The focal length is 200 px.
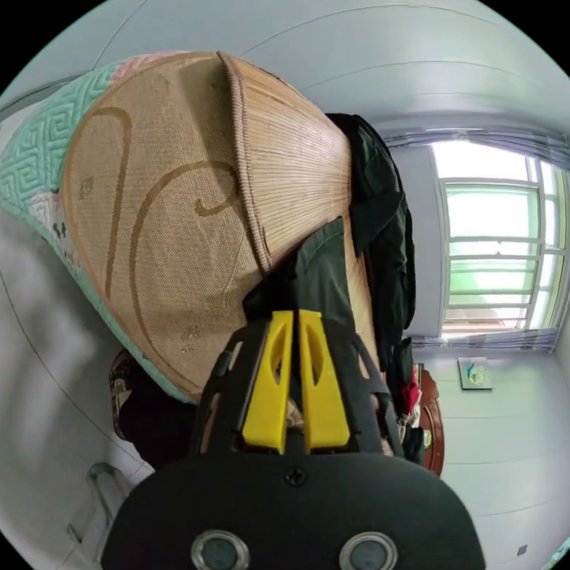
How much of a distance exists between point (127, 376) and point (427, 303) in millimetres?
2781

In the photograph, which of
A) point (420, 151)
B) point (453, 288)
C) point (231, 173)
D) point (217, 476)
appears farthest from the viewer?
point (453, 288)

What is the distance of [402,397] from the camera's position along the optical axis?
1160 mm

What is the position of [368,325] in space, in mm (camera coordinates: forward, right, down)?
(609, 265, 121)

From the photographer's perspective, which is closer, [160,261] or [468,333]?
[160,261]

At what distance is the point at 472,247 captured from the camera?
67.92 inches

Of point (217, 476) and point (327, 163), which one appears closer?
point (217, 476)

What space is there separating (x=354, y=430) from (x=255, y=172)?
17.4 cm

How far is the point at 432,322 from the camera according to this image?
2.223m

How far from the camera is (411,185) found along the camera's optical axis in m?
1.739

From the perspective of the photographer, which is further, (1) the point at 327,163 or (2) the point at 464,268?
(2) the point at 464,268

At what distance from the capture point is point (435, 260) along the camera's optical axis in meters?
1.933

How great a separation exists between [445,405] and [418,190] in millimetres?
2350

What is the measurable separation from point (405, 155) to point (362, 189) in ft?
6.121

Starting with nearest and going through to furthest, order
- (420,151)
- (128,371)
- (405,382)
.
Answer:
(128,371) → (405,382) → (420,151)

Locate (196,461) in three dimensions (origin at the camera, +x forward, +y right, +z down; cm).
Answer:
(4.2, -2.6, 4.9)

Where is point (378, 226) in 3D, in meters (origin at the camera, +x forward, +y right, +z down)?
(0.493, 0.237, -0.156)

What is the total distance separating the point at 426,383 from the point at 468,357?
32.94 inches

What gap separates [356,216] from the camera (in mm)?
469

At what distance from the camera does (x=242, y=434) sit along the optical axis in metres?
0.056

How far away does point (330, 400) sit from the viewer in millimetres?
66

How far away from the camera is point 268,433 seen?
5.6cm

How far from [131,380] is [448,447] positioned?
8.142ft
